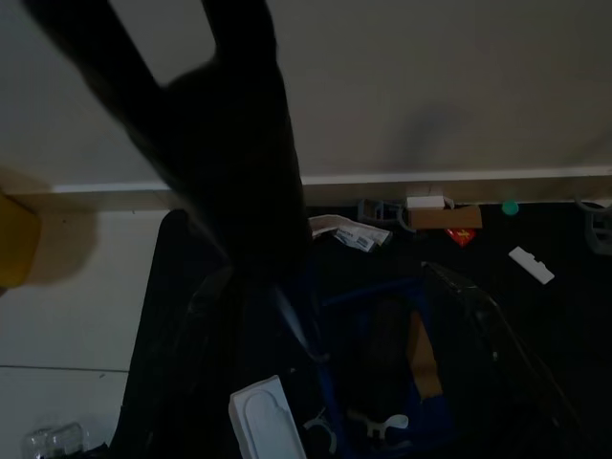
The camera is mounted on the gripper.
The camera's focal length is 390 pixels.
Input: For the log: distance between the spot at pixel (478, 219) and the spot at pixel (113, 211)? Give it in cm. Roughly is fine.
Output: 74 cm
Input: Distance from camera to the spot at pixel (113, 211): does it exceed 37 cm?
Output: Yes
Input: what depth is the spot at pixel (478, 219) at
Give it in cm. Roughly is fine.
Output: 70 cm
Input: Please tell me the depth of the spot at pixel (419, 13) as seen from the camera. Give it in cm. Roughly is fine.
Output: 42 cm
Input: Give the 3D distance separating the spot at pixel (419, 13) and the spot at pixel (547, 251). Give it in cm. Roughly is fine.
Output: 47 cm
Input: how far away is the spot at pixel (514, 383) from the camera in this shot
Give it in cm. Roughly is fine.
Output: 7 cm
